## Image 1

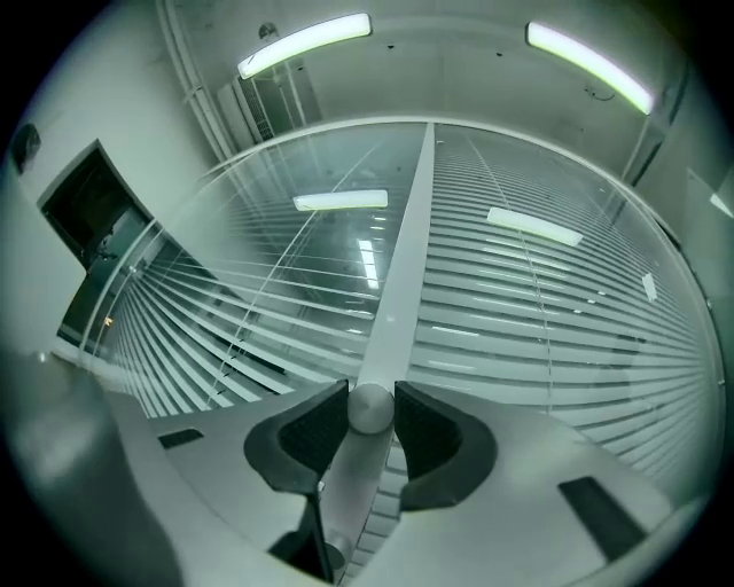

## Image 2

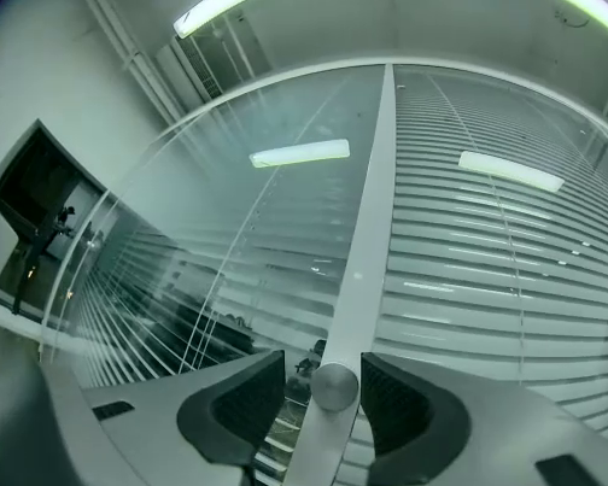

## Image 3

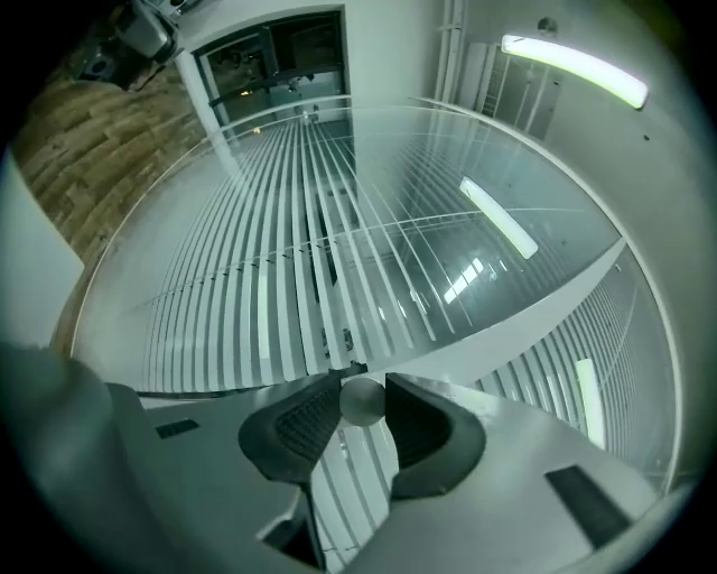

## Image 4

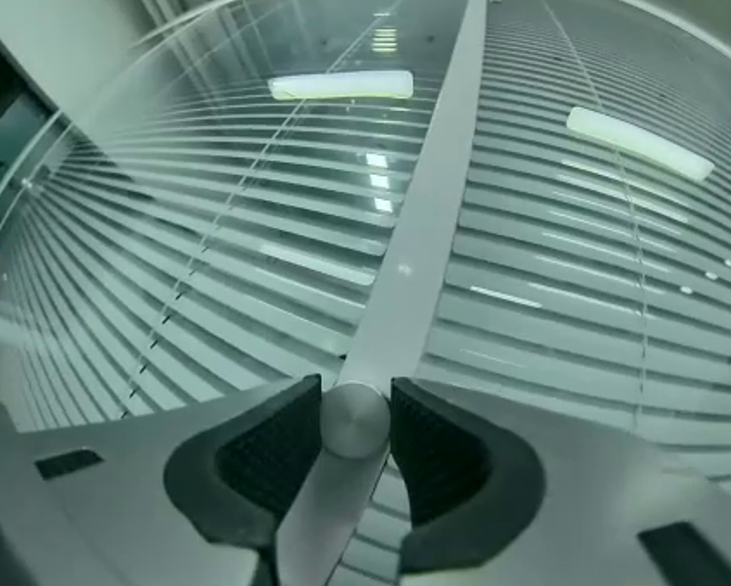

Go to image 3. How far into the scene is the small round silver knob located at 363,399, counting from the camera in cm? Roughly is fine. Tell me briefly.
That's 10 centimeters.
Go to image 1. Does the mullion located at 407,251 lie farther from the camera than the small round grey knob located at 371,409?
yes
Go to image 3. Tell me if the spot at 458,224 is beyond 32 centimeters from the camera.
no
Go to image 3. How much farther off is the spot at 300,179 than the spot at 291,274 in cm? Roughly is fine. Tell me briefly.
Estimated 10 centimeters.
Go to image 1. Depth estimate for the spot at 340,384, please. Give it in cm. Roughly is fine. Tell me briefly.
Close to 10 centimeters.
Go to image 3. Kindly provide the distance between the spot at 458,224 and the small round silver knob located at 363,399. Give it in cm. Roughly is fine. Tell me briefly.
I get 25 centimeters.
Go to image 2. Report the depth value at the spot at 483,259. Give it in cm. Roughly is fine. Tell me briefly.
I'd say 12 centimeters.
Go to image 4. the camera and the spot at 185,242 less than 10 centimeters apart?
no
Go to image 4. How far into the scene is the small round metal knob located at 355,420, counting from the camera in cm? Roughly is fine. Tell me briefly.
12 centimeters, roughly.
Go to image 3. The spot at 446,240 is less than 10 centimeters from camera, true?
no
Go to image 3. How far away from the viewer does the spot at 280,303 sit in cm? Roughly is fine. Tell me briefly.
About 17 centimeters from the camera.
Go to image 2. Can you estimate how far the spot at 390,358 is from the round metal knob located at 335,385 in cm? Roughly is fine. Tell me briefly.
About 5 centimeters.
